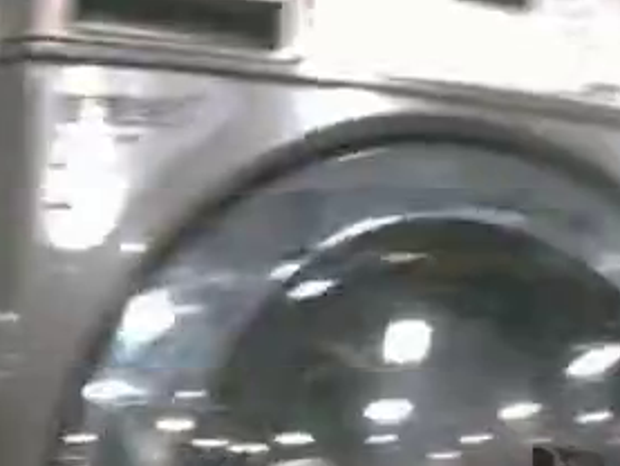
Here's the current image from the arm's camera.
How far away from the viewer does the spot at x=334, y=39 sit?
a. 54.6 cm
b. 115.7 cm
a
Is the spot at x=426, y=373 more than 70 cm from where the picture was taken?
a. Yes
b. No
b
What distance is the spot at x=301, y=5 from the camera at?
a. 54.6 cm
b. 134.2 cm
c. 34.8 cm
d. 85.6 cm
a
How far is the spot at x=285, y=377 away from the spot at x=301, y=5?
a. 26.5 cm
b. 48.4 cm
a
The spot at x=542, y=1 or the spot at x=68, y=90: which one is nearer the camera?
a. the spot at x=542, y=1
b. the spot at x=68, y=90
b
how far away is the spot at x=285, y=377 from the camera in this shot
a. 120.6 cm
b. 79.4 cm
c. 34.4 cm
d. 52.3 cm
d
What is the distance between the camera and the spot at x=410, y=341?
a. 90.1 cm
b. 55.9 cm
b
